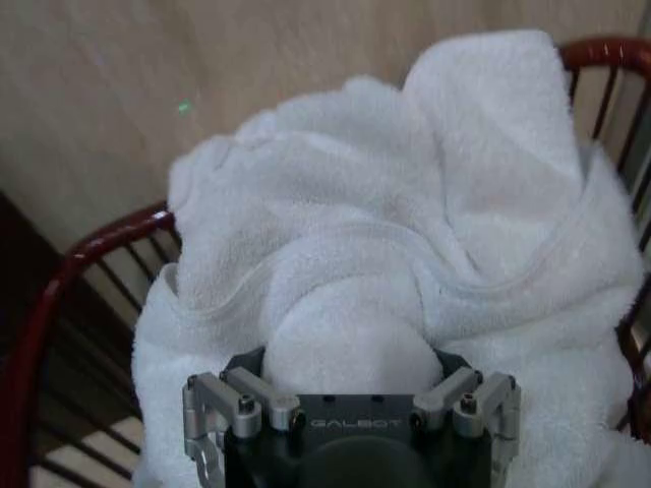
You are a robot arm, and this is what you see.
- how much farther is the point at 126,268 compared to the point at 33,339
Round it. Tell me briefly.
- Around 8 centimetres, I think.
